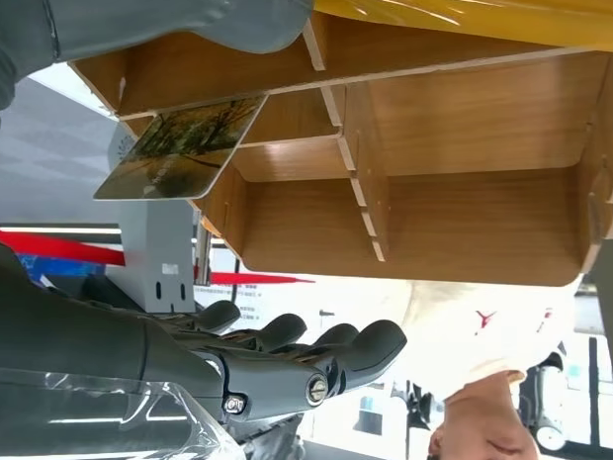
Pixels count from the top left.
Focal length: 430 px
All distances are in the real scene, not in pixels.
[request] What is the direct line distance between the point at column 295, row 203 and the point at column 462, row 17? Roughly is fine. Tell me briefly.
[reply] roughly 17cm
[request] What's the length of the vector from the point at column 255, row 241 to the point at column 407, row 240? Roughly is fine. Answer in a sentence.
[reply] The distance is about 10cm.
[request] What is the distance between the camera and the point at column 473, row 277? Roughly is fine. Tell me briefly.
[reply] About 24cm.
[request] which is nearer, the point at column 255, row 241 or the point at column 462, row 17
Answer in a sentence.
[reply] The point at column 462, row 17 is nearer the lens.
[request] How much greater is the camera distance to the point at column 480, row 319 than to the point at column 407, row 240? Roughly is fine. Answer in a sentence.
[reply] Depth difference is 54cm.
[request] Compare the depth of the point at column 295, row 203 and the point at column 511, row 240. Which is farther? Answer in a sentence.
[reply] The point at column 295, row 203 is farther.
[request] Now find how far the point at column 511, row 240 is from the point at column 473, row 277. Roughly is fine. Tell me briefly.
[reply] 3cm or so.
